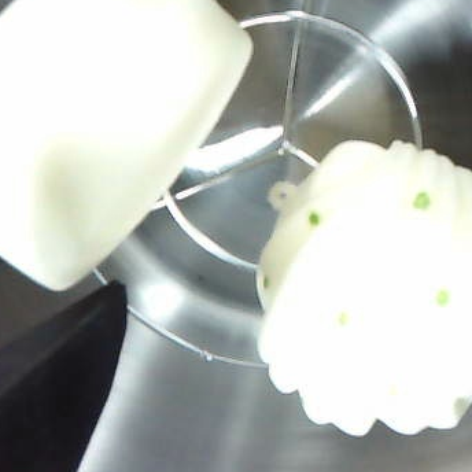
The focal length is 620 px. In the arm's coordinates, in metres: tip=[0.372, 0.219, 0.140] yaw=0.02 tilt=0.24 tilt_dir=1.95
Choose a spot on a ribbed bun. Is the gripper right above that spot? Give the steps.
Ribbed bun: pixel (388, 284)
Spot straight below the gripper: (313, 300)
Gap right in the picture: about 0.014 m
Gap up in the picture: about 0.008 m
Picture right, in the arm's axes = (cos(yaw), sin(yaw)) = (cos(0.02), sin(0.02)) = (1.000, 0.020)
Picture up, in the arm's axes = (-sin(yaw), cos(yaw)) = (-0.020, 1.000)
Move = gap right * picture right + gap up * picture up = 0.014 * (1.000, 0.020) + 0.008 * (-0.020, 1.000) = (0.014, 0.008) m
New position = tip + move = (0.372, 0.219) + (0.014, 0.008) = (0.386, 0.227) m
Distance to move = sqrt(0.014^2 + 0.008^2) = 0.016 m
Lined up (within 0.02 m)? 0.016 < 0.02, so yes
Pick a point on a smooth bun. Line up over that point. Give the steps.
Smooth bun: pixel (77, 125)
Spot straight below the gripper: (313, 300)
Gap right in the picture: about -0.036 m
Gap up in the picture: about 0.036 m
Picture right, in the arm's axes = (cos(yaw), sin(yaw)) = (cos(0.02), sin(0.02)) = (1.000, 0.020)
Picture up, in the arm's axes = (-sin(yaw), cos(yaw)) = (-0.020, 1.000)
Move = gap right * picture right + gap up * picture up = -0.036 * (1.000, 0.020) + 0.036 * (-0.020, 1.000) = (-0.037, 0.035) m
New position = tip + move = (0.372, 0.219) + (-0.037, 0.035) = (0.335, 0.254) m
Distance to move = sqrt((-0.037)^2 + 0.035^2) = 0.051 m
Lined up to begin with (within 0.02 m)? 0.051 >= 0.02, so no
